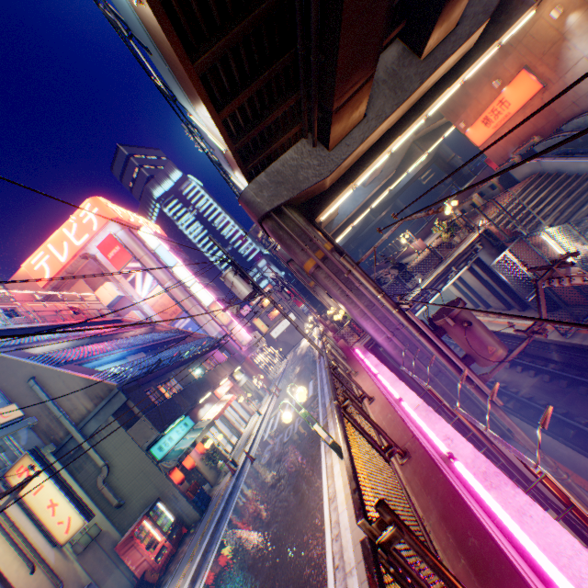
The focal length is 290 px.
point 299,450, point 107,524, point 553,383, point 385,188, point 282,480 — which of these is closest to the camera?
point 282,480

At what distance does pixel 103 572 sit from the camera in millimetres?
11000

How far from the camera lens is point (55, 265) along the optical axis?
37.5 metres

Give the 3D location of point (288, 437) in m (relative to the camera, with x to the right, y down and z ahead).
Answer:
(-0.24, 6.85, 14.00)

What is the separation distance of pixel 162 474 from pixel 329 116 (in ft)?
56.7

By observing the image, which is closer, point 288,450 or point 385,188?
point 288,450

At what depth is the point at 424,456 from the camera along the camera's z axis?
4.07 m

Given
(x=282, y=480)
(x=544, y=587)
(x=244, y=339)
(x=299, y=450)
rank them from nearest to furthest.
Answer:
1. (x=544, y=587)
2. (x=282, y=480)
3. (x=299, y=450)
4. (x=244, y=339)

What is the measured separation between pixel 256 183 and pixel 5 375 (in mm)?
15917

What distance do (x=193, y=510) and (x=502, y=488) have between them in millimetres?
14965

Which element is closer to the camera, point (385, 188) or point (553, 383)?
point (553, 383)

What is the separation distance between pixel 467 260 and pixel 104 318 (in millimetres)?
31937

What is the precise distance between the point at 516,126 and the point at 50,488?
15996 mm

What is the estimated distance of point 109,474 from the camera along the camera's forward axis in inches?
566

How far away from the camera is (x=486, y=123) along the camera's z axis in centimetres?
2122

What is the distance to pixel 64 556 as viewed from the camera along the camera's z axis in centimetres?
1050

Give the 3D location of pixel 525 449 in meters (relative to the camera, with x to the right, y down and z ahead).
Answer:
(8.84, 5.95, 11.24)

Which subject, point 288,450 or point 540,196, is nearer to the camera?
point 288,450

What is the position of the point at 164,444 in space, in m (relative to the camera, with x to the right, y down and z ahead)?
(-6.77, 7.88, 15.41)

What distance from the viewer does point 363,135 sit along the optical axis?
12.6 m

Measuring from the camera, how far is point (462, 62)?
13805 millimetres

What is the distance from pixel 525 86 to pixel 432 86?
27.7ft

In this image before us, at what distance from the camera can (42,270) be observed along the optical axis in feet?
123
